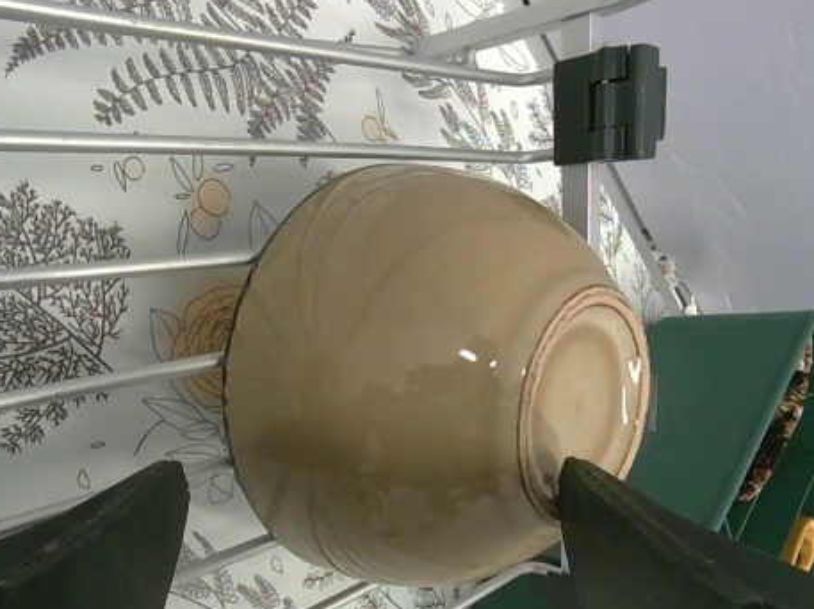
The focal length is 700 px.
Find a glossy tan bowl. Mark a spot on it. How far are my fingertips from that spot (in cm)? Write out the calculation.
Where the fingertips would meet: at (370, 475), depth ≈ 14.9 cm
Glossy tan bowl: at (433, 341), depth ≈ 13.4 cm
Ahead = object depth − fingertip depth = 13.4 − 14.9 = -1.5 cm
Right of the fingertips ≈ 1.2 cm
Down from the fingertips ≈ -2.8 cm
Straight-line distance = √(ahead² + right² + down²) = √((-1.5)² + 1.2² + (-2.8)²) = 3.4 cm
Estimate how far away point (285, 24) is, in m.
0.210
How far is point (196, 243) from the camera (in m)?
0.198
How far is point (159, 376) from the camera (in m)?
0.195
